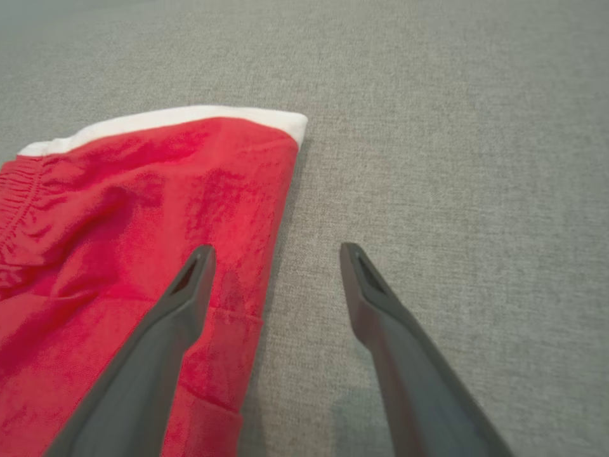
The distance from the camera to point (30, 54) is 26.2 cm.
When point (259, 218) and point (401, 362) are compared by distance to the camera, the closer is point (401, 362).
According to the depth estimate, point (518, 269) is 13.8 cm from the camera.
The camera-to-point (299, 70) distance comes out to 20.4 cm.
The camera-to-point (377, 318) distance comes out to 8.0 cm.
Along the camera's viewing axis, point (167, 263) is 12.5 cm out.
